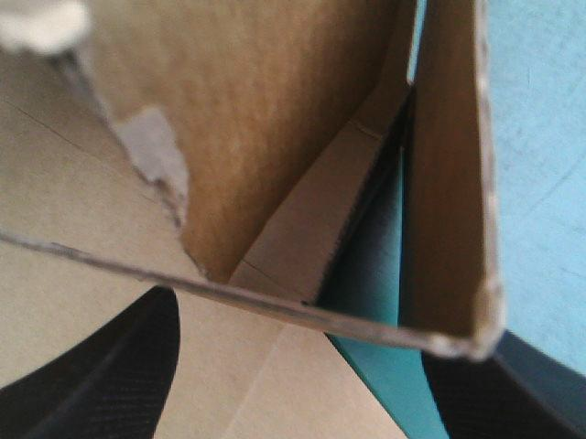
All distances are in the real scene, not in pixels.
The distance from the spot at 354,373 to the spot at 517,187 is 5 inches.
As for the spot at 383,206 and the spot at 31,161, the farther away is the spot at 31,161.
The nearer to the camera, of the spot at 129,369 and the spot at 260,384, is the spot at 129,369.
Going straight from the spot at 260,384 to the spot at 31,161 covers 8 inches.
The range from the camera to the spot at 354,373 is 9 inches.
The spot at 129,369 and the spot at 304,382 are 6 inches apart.
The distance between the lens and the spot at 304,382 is 9 inches.
